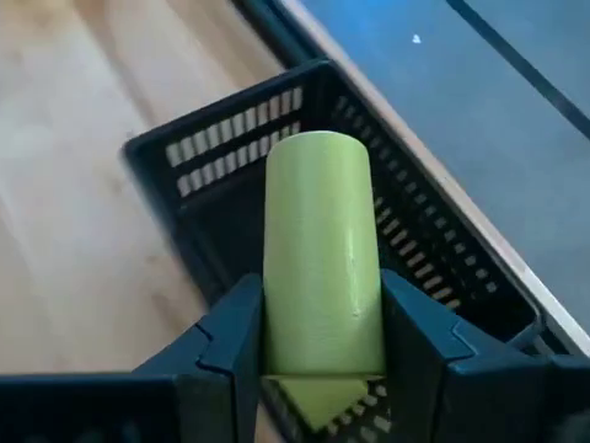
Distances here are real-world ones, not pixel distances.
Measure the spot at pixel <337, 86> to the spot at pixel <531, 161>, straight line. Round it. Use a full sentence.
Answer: The spot at pixel <337, 86> and the spot at pixel <531, 161> sit about 139 cm from each other.
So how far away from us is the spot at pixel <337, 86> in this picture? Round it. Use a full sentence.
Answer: From the lens, the spot at pixel <337, 86> is about 20 cm away.
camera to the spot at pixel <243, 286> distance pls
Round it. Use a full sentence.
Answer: The picture puts the spot at pixel <243, 286> at a depth of 10 cm.
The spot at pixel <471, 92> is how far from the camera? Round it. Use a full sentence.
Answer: The camera sees the spot at pixel <471, 92> at a depth of 144 cm.
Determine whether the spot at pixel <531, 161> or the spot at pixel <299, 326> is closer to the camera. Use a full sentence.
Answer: Checking the spot at pixel <531, 161> against the spot at pixel <299, 326>, the one with less depth is the spot at pixel <299, 326>.
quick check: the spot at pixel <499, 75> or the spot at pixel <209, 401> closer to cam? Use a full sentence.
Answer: Between the spot at pixel <209, 401> and the spot at pixel <499, 75>, the nearer to the camera turns out to be the spot at pixel <209, 401>.
